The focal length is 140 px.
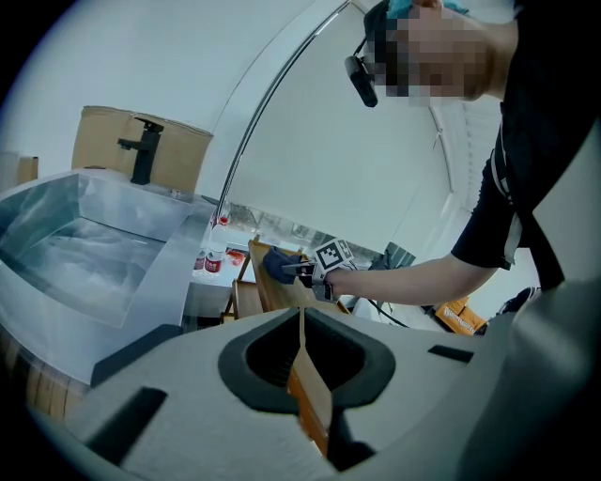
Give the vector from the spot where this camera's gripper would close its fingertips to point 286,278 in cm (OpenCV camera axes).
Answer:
(-4.5, 7.2, 30.3)

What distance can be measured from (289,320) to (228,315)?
2.713 ft

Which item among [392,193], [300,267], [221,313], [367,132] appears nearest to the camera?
[300,267]

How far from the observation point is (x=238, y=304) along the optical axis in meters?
0.505

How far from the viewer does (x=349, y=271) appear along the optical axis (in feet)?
1.057

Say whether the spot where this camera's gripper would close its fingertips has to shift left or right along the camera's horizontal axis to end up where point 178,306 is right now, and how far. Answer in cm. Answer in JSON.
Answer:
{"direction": "left", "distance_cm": 12.1}

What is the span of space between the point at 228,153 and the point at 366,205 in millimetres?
1064

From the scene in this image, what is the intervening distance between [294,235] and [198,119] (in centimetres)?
114.5

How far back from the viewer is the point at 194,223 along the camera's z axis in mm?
243

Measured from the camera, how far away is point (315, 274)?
33.9 centimetres

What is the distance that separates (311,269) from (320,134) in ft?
2.497

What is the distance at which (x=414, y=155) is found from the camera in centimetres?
111.2

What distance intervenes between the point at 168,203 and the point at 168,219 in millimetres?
42

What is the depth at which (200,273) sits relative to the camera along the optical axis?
60.0 centimetres

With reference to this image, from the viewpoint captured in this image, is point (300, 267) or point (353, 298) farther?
point (353, 298)

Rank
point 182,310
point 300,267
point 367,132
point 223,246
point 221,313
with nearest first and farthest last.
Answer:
1. point 182,310
2. point 300,267
3. point 223,246
4. point 221,313
5. point 367,132

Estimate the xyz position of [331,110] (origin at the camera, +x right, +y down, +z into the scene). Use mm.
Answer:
(191, -741, 658)

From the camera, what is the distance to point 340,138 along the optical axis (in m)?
0.764

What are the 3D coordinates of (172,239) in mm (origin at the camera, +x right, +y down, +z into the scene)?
(-193, 4, 173)

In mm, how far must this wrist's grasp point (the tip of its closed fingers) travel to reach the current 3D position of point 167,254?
186

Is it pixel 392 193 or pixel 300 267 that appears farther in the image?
pixel 392 193

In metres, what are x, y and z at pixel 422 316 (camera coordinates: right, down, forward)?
(2.440, 1.588, 2.072)

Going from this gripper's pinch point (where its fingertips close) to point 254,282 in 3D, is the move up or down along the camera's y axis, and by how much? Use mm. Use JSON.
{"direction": "down", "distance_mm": 170}

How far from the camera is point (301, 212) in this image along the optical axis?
35.16 inches

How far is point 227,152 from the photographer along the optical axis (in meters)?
0.414

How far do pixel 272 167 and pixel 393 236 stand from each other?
1.603 m

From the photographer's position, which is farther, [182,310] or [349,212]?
[349,212]
